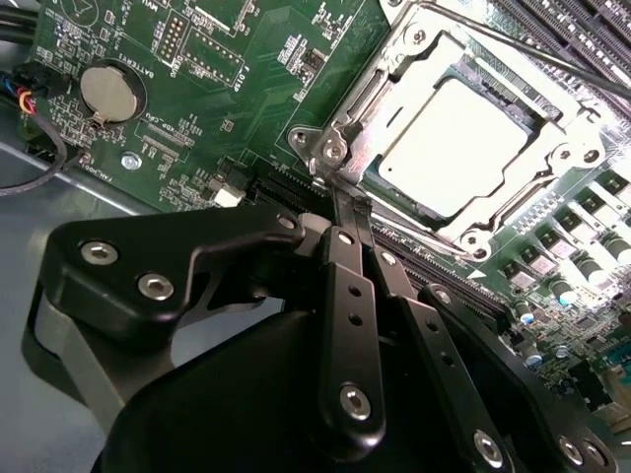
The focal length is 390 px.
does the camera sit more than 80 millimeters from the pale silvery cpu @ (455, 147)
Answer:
Yep
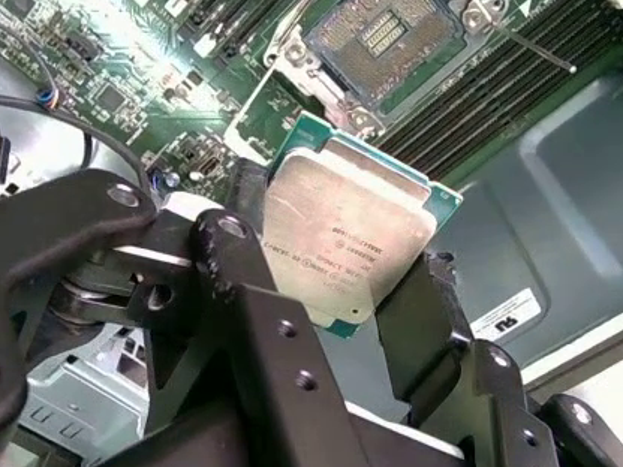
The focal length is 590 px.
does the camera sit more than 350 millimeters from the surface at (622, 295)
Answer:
Nope
